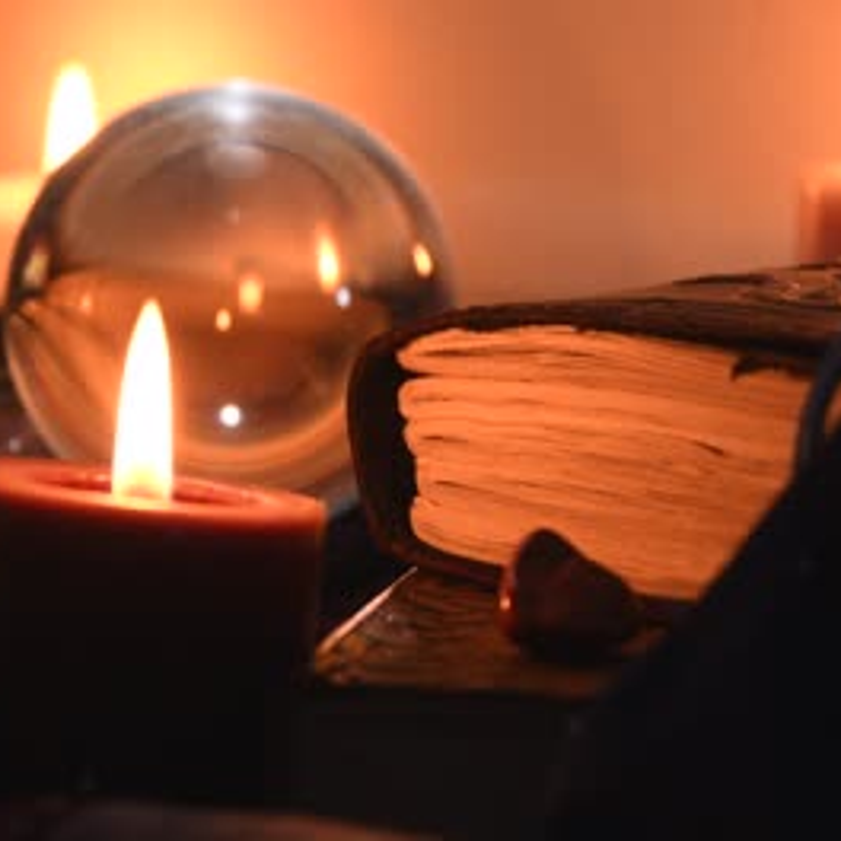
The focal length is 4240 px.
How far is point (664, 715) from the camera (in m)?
0.715
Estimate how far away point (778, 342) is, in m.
0.805
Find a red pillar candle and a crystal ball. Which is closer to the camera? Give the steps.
Red pillar candle: pixel (125, 613), depth ≈ 77.1 cm
Crystal ball: pixel (221, 281), depth ≈ 105.1 cm
Comparison: 77.1 < 105.1
Closer to the camera: red pillar candle
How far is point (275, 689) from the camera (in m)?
0.784
